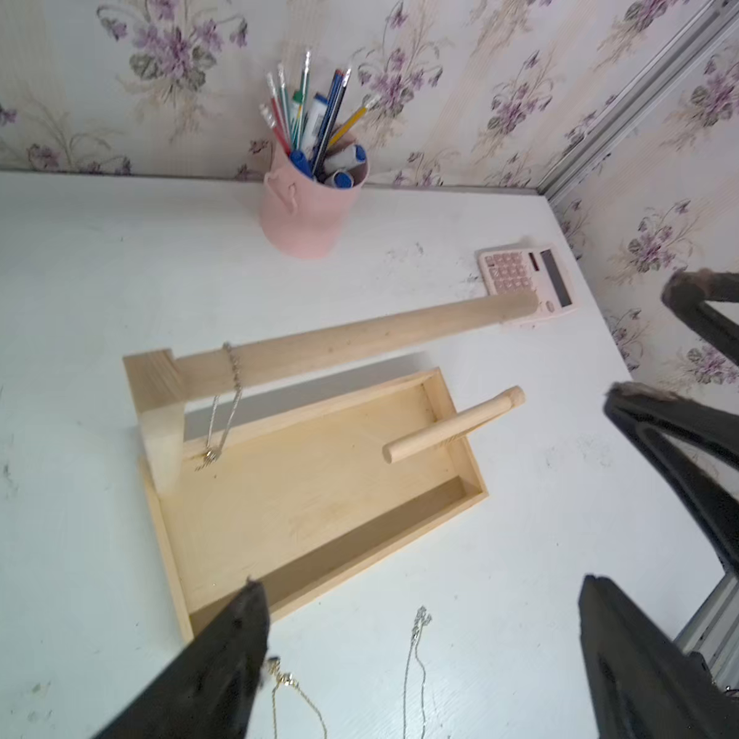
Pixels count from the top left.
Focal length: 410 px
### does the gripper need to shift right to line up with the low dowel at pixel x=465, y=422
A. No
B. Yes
B. Yes

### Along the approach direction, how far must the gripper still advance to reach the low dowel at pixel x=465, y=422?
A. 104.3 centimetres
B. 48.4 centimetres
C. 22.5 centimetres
C. 22.5 centimetres

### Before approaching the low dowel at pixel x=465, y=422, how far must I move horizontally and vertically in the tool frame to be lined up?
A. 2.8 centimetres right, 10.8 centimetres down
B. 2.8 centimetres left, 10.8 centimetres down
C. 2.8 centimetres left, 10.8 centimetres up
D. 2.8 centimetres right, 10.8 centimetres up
A. 2.8 centimetres right, 10.8 centimetres down

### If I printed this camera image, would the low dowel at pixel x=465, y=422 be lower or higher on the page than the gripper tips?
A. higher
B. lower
A. higher

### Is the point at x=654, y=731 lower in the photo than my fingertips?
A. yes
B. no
A. yes

